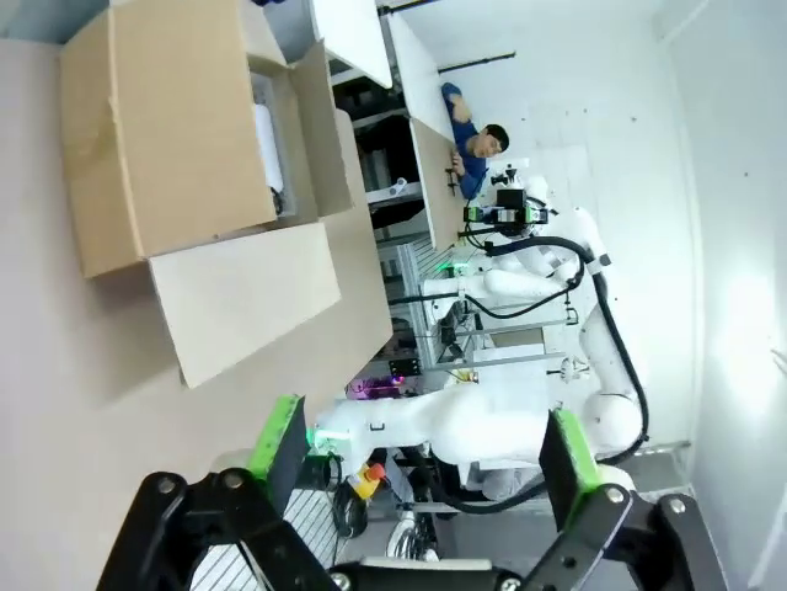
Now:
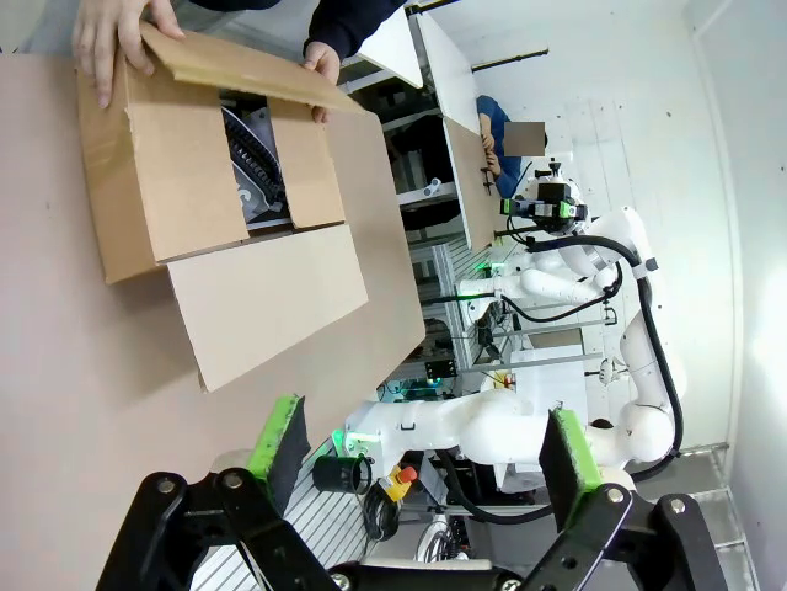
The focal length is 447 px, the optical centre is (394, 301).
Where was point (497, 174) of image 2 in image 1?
[461, 175]
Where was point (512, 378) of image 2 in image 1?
[474, 376]
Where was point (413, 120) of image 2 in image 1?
[379, 119]
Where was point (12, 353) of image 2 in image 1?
out of view
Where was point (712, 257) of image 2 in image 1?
[674, 260]
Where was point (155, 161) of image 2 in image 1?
[139, 153]
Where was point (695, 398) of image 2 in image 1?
[657, 398]
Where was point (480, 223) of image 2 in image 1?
[444, 223]
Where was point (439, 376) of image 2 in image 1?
[402, 374]
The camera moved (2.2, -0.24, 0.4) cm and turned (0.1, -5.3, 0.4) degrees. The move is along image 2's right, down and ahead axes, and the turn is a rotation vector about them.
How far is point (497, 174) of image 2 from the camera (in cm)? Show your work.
In image 1: (461, 175)
Lens distortion: small
Corrected for the turn = (461, 175) rotated by (-0.1, 5.3, -0.4) degrees = (503, 173)
Shift in x = 503 - 497 = 6 px, too small to triangulate
Estimated depth ≈ 237.5 cm
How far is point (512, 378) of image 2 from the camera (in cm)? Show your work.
In image 1: (474, 376)
Lens distortion: small
Corrected for the turn = (474, 376) rotated by (-0.1, 5.3, -0.4) degrees = (518, 378)
Shift in x = 518 - 512 = 6 px, too small to triangulate
Estimated depth ≈ 217.2 cm
